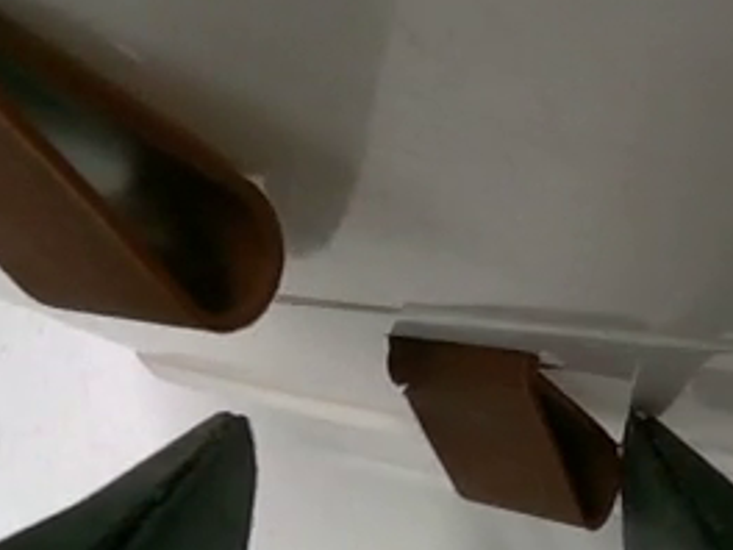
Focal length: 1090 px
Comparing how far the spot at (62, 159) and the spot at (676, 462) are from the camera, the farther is the spot at (676, 462).
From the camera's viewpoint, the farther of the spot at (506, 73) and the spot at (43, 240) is the spot at (43, 240).
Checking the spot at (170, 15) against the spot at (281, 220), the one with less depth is the spot at (170, 15).
